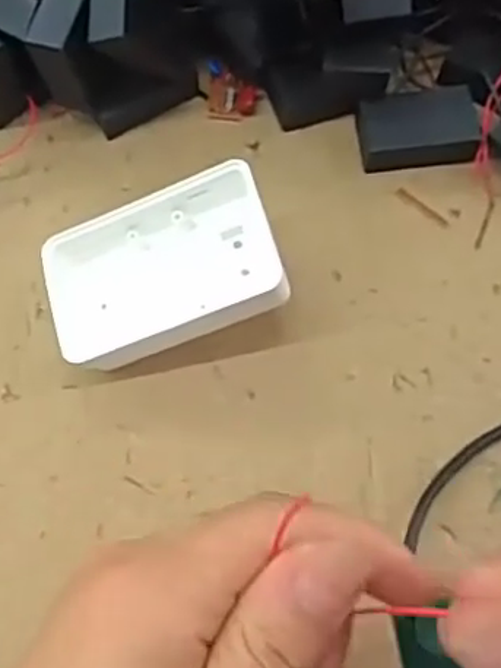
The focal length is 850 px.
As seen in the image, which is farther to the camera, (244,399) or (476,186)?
(476,186)

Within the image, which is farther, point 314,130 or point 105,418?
point 314,130

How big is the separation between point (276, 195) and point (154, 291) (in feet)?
0.256

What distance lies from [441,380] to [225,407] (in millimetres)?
87

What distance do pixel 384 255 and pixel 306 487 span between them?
10.6 centimetres

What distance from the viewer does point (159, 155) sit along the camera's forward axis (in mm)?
380

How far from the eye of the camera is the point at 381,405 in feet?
1.118

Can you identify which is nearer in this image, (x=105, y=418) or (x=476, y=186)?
(x=105, y=418)

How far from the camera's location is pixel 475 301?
0.358 metres

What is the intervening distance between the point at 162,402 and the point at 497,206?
166mm

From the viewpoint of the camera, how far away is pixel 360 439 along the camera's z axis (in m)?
0.334

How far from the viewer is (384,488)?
0.327m

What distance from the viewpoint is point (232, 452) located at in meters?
0.328

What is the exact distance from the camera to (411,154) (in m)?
0.371

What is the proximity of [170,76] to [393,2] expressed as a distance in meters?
0.097

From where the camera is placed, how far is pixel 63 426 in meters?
0.331

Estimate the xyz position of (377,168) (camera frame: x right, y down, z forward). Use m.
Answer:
(0.055, -0.072, 0.375)

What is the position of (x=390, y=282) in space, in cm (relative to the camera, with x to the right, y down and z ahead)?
(5.8, -2.1, 36.0)

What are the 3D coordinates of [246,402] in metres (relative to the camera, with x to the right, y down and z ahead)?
(-0.002, 0.027, 0.338)

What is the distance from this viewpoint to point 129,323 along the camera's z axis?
326mm

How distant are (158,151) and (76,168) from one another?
0.038 metres
